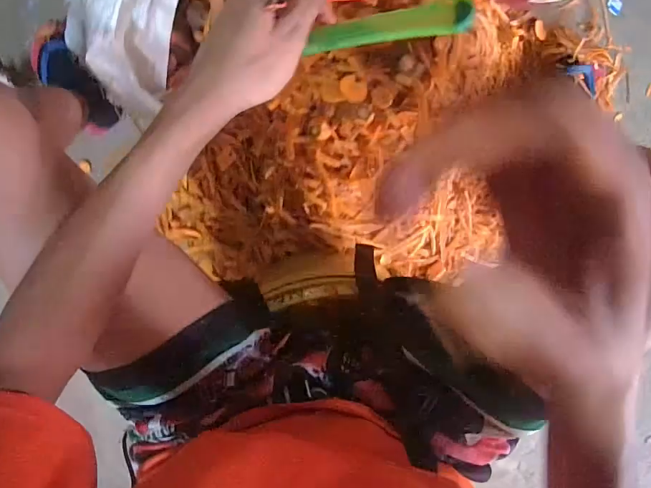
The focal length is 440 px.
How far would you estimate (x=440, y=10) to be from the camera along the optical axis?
0.271 metres

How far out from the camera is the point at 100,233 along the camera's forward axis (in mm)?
249

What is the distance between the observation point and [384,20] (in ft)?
0.923

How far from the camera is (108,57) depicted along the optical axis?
44.5 cm

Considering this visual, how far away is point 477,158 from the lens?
110 mm

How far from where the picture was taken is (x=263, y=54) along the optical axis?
0.897 ft

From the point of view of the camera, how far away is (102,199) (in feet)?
0.834

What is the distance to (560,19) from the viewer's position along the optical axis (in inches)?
26.98

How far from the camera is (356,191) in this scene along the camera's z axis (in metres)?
0.605
